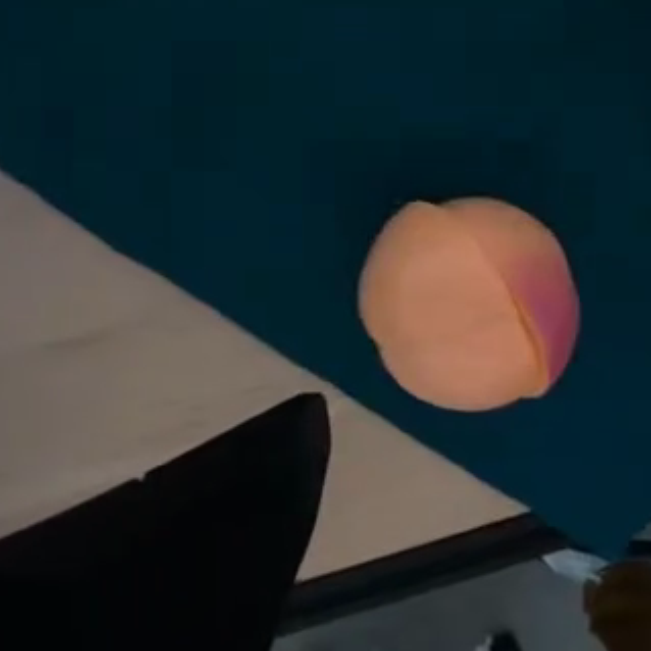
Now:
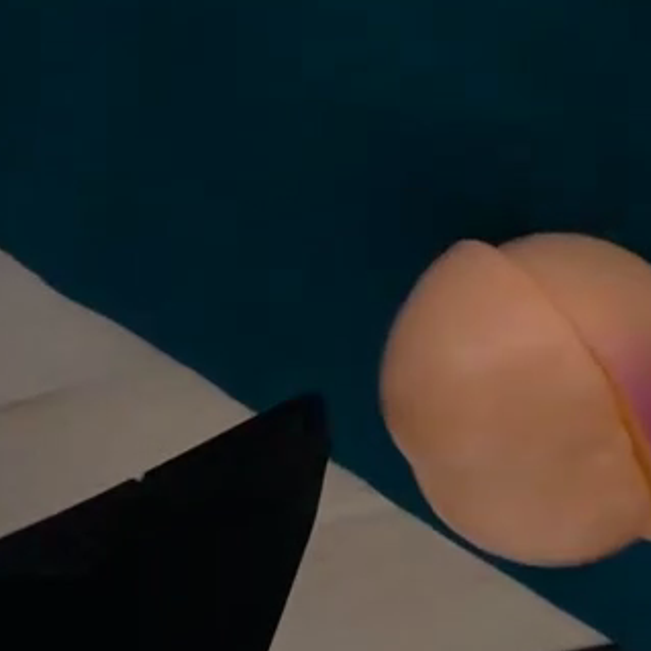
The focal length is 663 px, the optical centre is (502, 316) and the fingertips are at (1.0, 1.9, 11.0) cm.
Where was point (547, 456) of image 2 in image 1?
[466, 326]
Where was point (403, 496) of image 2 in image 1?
[367, 393]
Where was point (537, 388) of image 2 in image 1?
[458, 284]
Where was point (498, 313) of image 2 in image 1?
[435, 242]
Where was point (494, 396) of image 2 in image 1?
[434, 288]
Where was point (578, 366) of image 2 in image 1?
[485, 273]
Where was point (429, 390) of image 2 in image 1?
[396, 286]
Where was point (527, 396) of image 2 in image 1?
[453, 289]
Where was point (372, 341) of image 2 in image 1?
[351, 272]
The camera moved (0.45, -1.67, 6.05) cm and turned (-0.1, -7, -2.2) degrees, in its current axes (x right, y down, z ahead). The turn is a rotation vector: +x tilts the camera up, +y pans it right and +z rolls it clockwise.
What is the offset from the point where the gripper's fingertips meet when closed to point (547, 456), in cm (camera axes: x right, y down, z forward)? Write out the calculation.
In image 1: (466, 326)
Lens distortion: small
With the camera's turn undone = (466, 326) rotated by (0.1, 7, 2.2) degrees = (547, 325)
Parallax in y = 325 − 456 = -131 px
Pixels from centre = 325 − 316 = 9 px
Depth = (focal length × move down − pixels from centre × move ahead) ÷ parallax = (663 × (-1.67) − 9 × 6.05) ÷ (-131) = (-1107.21 − 54.45) ÷ (-131) = -1161.66 ÷ (-131) = 8.9 cm
Right of the camera = (x − centre x) × depth ÷ focal length = (547 − 502) × 8.9 ÷ 663 = 0.6 cm
Down from the camera = (y − centre y) × depth ÷ focal length = (456 − 316) × 8.9 ÷ 663 = 1.9 cm
Offset = (right, down, depth) − fingertips = (0.6, 1.9, 8.9) − (1.0, 1.9, 11.0) = (-0.4, 0.0, -2.1) cm
Would the fingertips close on that exact spot? yes
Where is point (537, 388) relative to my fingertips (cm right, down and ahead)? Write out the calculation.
In image 1: (458, 284)
Lens distortion: small
With the camera's turn undone = (458, 284) rotated by (0.1, 7, 2.2) degrees = (540, 283)
Parallax in y = 283 − 388 = -105 px
Pixels from centre = 283 − 316 = -33 px
Depth = (focal length × move down − pixels from centre × move ahead) ÷ parallax = (663 × (-1.67) − (-33) × 6.05) ÷ (-105) = (-1107.21 − (-199.65)) ÷ (-105) = -907.56 ÷ (-105) = 8.6 cm
Right of the camera = (x − centre x) × depth ÷ focal length = (537 − 502) × 8.6 ÷ 663 = 0.5 cm
Down from the camera = (y − centre y) × depth ÷ focal length = (388 − 316) × 8.6 ÷ 663 = 0.9 cm
Offset = (right, down, depth) − fingertips = (0.5, 0.9, 8.6) − (1.0, 1.9, 11.0) = (-0.5, -1.0, -2.4) cm
Would the fingertips close on that exact spot? maybe
